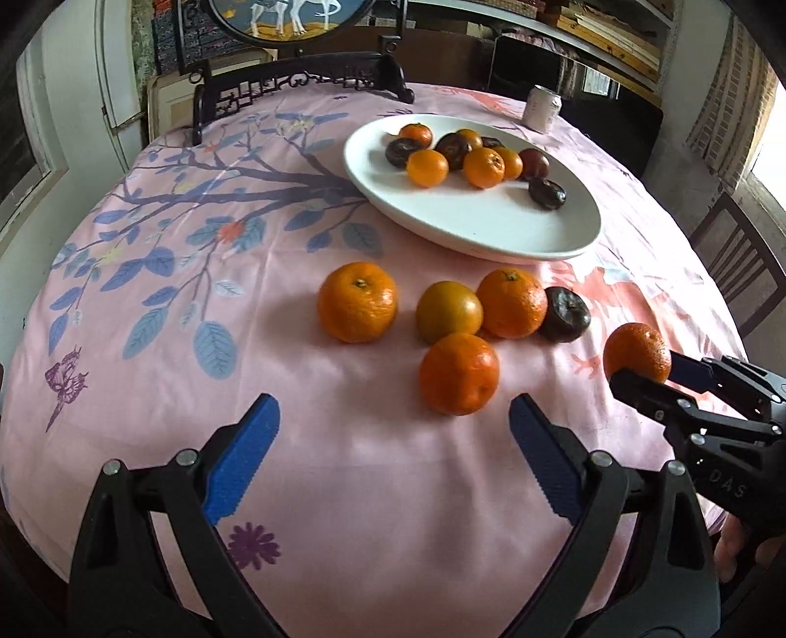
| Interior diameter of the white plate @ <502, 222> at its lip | 243 mm |
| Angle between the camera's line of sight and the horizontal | 56 degrees |
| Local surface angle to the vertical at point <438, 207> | 88 degrees |
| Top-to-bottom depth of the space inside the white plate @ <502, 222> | 29 mm |
